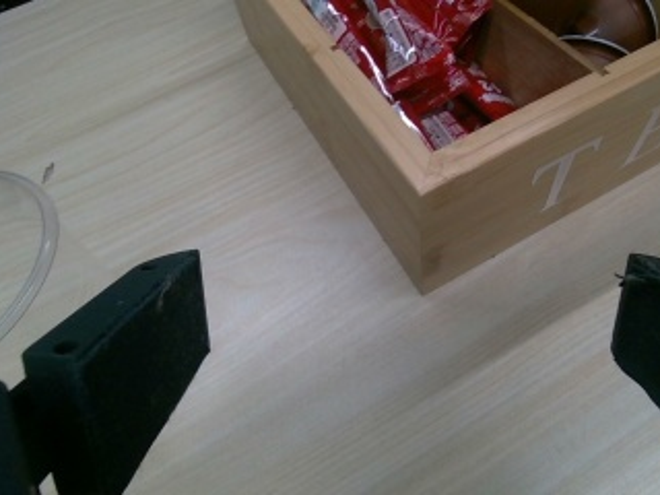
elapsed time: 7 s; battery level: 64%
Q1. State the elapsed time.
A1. 7 s

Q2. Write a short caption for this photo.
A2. Gripper near a wooden box of red packets

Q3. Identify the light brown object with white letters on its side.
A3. It is a wooden box divided into compartments.

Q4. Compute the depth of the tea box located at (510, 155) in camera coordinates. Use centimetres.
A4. 14.1 centimetres

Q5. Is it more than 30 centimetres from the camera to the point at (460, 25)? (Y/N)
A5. N

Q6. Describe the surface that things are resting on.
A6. It is a pale surface with a light wood grain.

